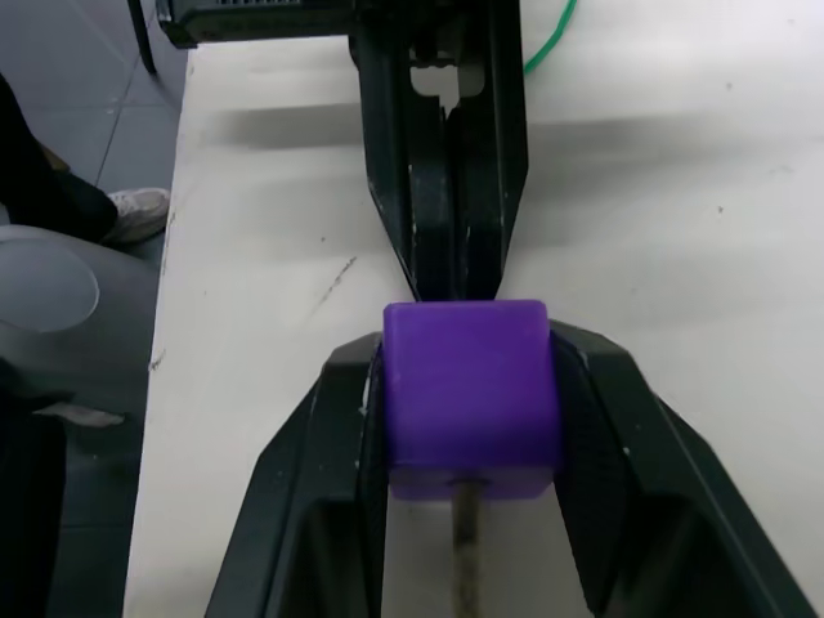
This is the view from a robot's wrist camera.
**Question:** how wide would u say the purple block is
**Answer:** 26 mm

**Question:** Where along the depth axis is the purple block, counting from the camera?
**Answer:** 81 mm

